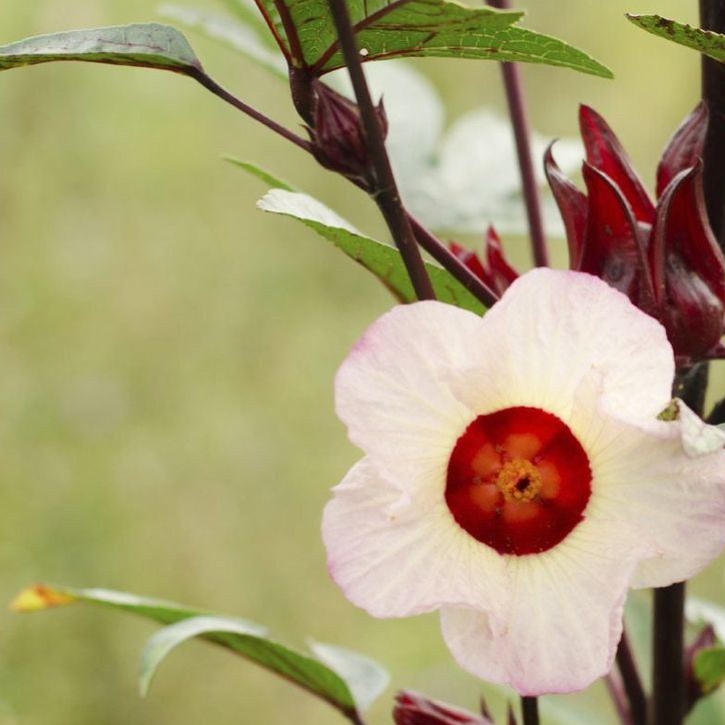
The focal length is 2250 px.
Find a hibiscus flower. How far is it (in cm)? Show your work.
Location: (524, 477)
Endpoints: (520, 280), (528, 692)
Apparent size = sqrt((528 - 520)^2 + (692 - 280)^2) = 412 px
Physical size: about 7.4 cm
Distance from the camera = focal length * physical size / apparent size = 2250 * 7.4 / 412 = 40.4 cm
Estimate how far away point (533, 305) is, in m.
0.400
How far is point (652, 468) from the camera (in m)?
0.401
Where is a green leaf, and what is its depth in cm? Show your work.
Location: (212, 633)
Endpoints: (25, 590), (375, 695)
Apparent size = sqrt((375 - 25)^2 + (695 - 590)^2) = 365 px
Physical size: about 7.6 cm
Distance from the camera = focal length * physical size / apparent size = 2250 * 7.6 / 365 = 46.8 cm
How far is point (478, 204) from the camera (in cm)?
54.3
